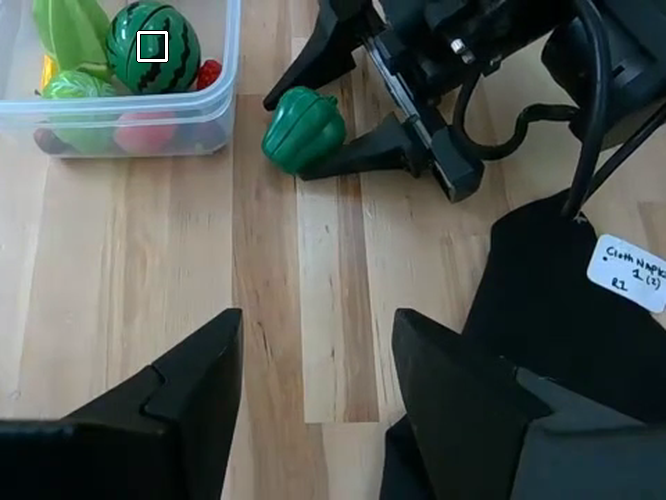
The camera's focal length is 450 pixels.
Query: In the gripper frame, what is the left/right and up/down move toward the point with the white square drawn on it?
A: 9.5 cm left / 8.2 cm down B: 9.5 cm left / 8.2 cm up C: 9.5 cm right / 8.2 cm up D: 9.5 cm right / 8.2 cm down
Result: B: 9.5 cm left / 8.2 cm up
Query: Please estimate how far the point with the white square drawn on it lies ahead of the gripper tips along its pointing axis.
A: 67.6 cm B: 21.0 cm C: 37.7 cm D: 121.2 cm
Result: B: 21.0 cm
